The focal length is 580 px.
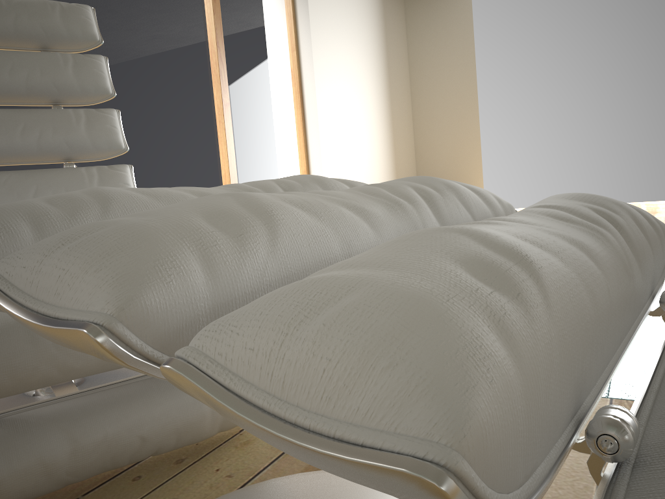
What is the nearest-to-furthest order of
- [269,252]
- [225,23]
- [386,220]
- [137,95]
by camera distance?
[269,252]
[386,220]
[137,95]
[225,23]

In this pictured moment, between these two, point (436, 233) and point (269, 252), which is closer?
point (436, 233)

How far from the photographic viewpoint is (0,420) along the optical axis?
80 centimetres

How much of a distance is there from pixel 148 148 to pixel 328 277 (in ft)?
10.5

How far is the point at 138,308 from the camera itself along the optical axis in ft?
0.85

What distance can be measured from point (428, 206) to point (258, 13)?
4025 millimetres

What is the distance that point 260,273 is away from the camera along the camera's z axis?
0.33 metres

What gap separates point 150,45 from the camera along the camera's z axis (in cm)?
327

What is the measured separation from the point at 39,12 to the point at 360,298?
5.15 feet

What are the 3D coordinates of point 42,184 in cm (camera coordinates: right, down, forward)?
(-67, -11, 132)

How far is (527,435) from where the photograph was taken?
0.67 ft

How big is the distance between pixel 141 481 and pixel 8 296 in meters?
0.69

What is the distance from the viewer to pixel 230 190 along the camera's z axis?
1.89 feet

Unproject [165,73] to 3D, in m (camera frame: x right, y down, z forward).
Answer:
(-0.97, -0.92, 3.35)

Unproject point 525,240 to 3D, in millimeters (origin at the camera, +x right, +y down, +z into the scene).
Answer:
(101, 4, 302)

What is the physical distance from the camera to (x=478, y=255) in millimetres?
258

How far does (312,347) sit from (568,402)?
13 cm

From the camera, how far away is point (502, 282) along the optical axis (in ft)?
0.80

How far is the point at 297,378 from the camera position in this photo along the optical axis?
7.7 inches

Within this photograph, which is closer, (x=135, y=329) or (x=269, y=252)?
(x=135, y=329)

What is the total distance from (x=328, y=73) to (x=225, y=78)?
1.22 metres

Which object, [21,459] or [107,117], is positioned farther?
[107,117]

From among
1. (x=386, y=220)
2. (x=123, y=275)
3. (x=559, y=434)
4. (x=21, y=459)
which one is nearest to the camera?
(x=559, y=434)
